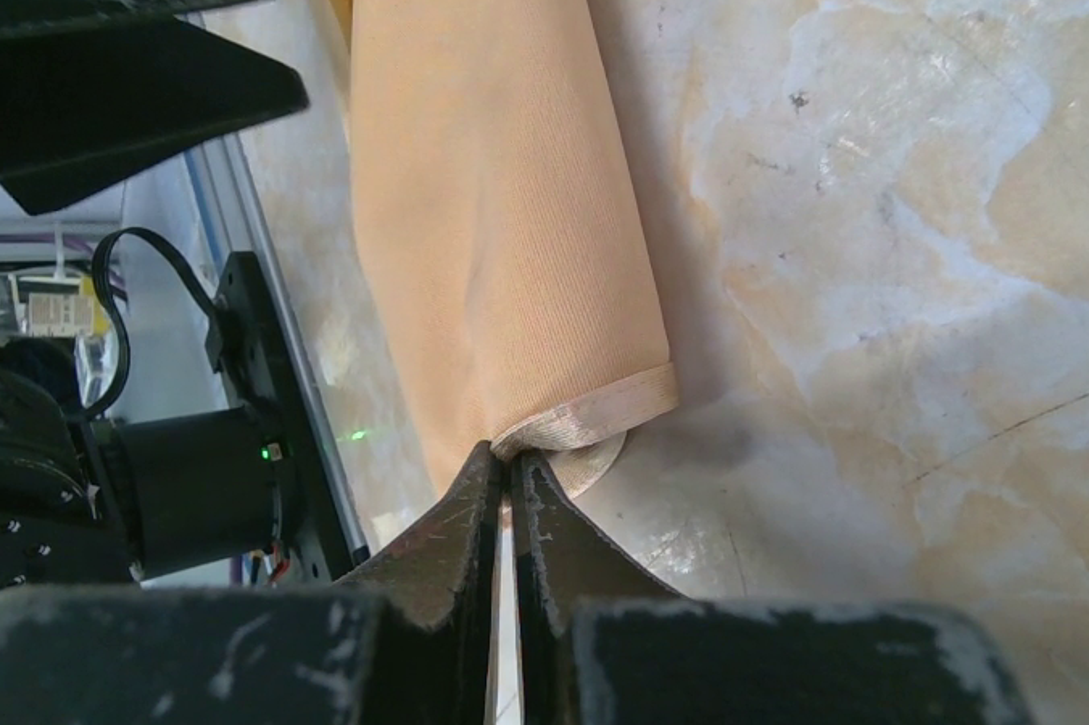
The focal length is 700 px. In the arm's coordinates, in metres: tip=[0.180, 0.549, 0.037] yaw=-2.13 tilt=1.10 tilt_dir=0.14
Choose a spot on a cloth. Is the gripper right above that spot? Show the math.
Cloth: pixel (501, 248)
Spot straight below the gripper: (572, 441)
Gap right in the image: about 0.008 m (as if seen from straight overhead; perspective puts the point's pixel left of the landing spot)
Gap up in the image: about 0.043 m
Image right, in the arm's axes = (cos(yaw), sin(yaw)) = (cos(-2.13), sin(-2.13)) = (-0.531, -0.848)
Image up, in the arm's axes = (-sin(yaw), cos(yaw)) = (0.848, -0.531)
Move = gap right * image right + gap up * image up = 0.008 * (-0.531, -0.848) + 0.043 * (0.848, -0.531) = (0.032, -0.030) m
Target = tip + move = (0.180, 0.549) + (0.032, -0.030) = (0.212, 0.519) m
Distance to move = sqrt(0.032^2 + (-0.030)^2) = 0.044 m
Lined up (within 0.02 m)? 0.044 >= 0.02, so no
